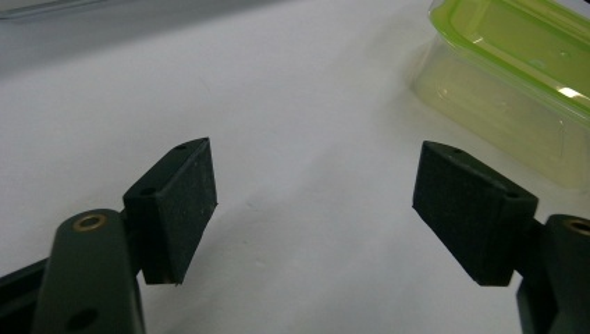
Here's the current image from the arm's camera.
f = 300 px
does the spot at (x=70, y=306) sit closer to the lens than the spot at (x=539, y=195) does Yes.
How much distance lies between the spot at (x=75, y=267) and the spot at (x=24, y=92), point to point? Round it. Approx. 12 cm.
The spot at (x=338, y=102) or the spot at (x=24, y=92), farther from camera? The spot at (x=338, y=102).
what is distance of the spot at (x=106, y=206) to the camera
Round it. Approx. 12 cm.
